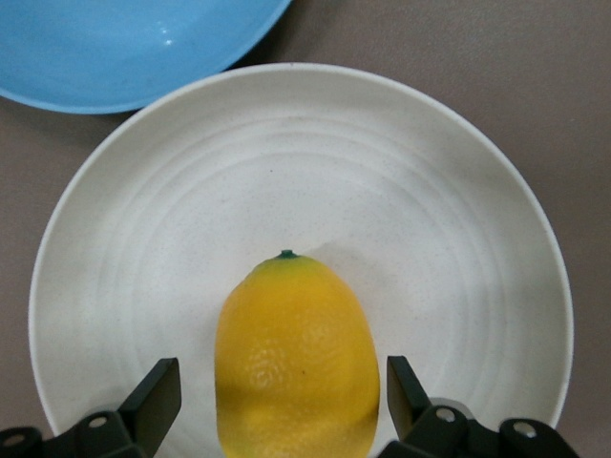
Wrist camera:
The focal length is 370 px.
### which is nearer, the lemon @ x=294, y=361 or the point at x=387, y=99
the lemon @ x=294, y=361

### The point at x=447, y=350 or the point at x=326, y=70, farther from camera?
The point at x=447, y=350 sits farther back.

### Which is further off, the point at x=480, y=123 or the point at x=258, y=269?
Looks like the point at x=480, y=123.

### Next, the distance between the lemon @ x=294, y=361 and the point at x=387, y=99.
roughly 10.2 cm

### At what distance from the camera does the point at x=326, y=216 appear?
Its depth is about 16.7 cm.

### How far off is the point at x=530, y=346 from whoever took this picture?
I'd say 15.1 cm.

